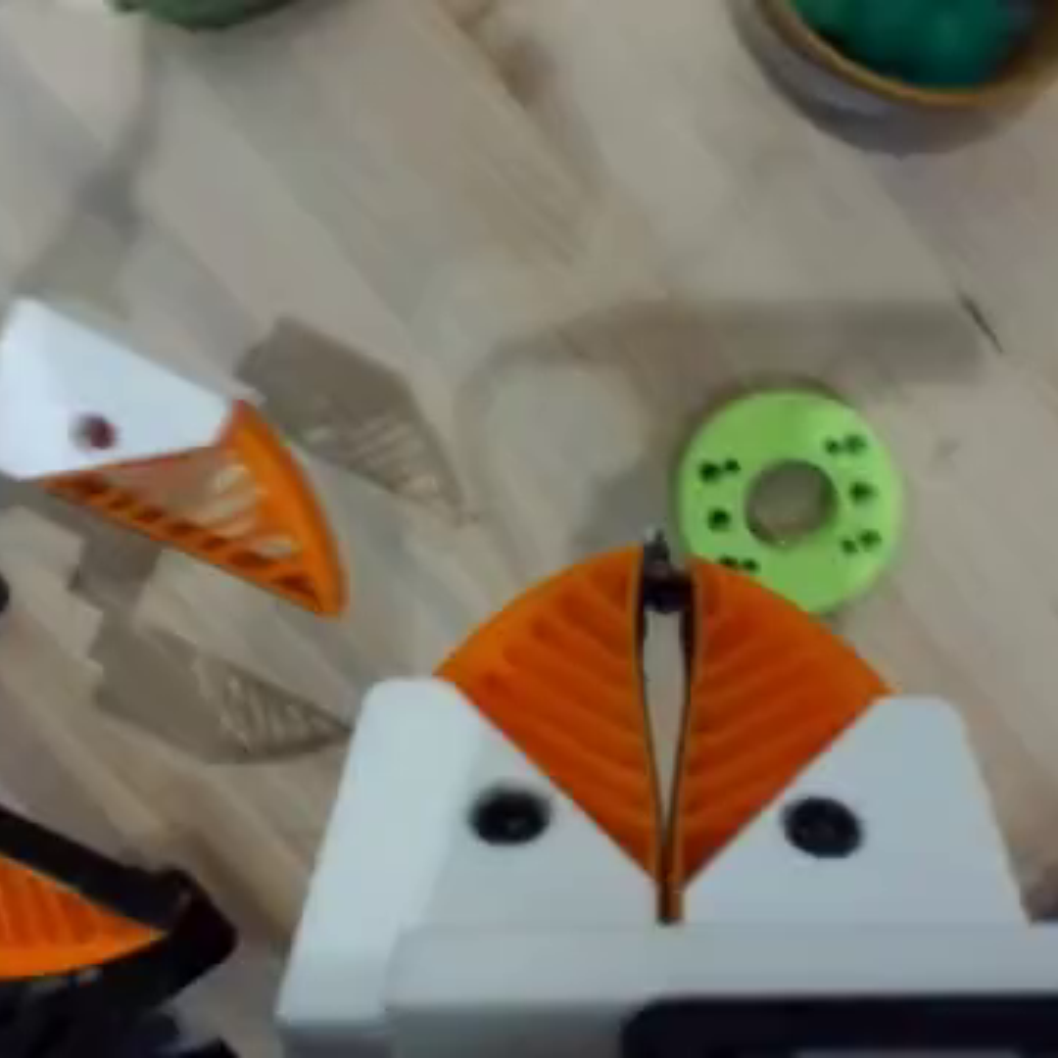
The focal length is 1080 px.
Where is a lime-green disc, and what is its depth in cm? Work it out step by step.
Pixel: (786, 427)
Edge pixels: (692, 441), (895, 542)
Apparent span = √((895 - 692)² + (542 - 441)²) = 227 px
Real span ≈ 8.9 cm
Distance from the camera = focal length × real span / apparent span = 1080 × 8.9 / 227 = 42.3 cm
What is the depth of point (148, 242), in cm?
41.6
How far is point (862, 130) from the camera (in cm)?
41.1
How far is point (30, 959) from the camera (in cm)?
28.1
